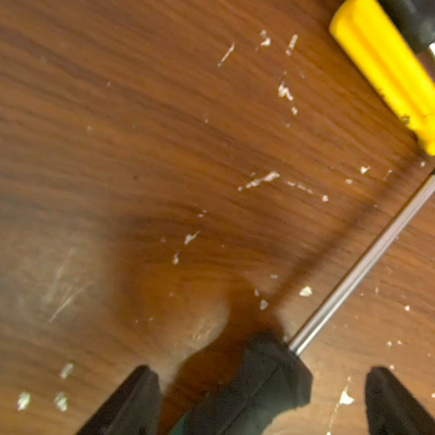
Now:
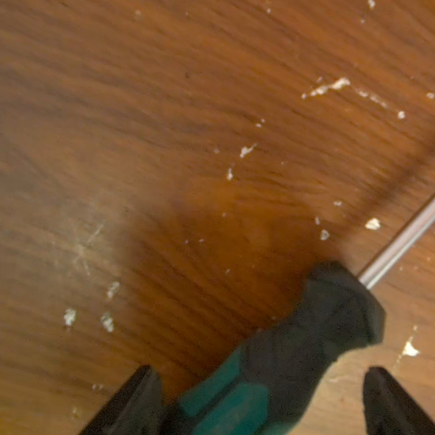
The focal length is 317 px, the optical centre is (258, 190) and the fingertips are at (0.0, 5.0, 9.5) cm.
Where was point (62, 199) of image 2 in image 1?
[18, 293]
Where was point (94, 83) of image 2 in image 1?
[48, 189]
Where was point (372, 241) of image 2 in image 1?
[305, 306]
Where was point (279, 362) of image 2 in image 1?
[217, 429]
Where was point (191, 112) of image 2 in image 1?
[139, 208]
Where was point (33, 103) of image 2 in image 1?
out of view
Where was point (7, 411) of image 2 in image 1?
out of view
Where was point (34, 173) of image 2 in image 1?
out of view
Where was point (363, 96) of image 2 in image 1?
[291, 185]
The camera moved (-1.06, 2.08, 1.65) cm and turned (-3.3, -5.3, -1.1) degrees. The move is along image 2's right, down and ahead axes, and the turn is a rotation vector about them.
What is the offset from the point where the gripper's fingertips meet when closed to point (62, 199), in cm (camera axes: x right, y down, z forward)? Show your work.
Match in image 1: (18, 293)
Lens distortion: small, but non-square pixels can throw off triangulation
Depth ~ 9.3 cm
Right of the camera = (x - centre x) * depth / focal length = (62 - 258) * 9.3 / 317 = -5.8 cm
Down from the camera = (y - centre y) * depth / focal length = (199 - 190) * 9.3 / 317 = 0.3 cm
From the fingertips = (right, down, depth) - fingertips = (-5.8, 0.3, 9.3) - (0.0, 5.0, 9.5) = (-5.8, -4.7, -0.2) cm
Between the fingers? no
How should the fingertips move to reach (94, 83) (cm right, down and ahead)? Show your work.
Match in image 1: (48, 189)
Lens distortion: small, but non-square pixels can throw off triangulation
Depth ~ 8.9 cm
Right of the camera = (x - centre x) * depth / focal length = (94 - 258) * 8.9 / 317 = -4.6 cm
Down from the camera = (y - centre y) * depth / focal length = (83 - 190) * 8.9 / 317 = -3.0 cm
From the fingertips = (right, down, depth) - fingertips = (-4.6, -3.0, 8.9) - (0.0, 5.0, 9.5) = (-4.6, -8.0, -0.6) cm
Between the fingers? no
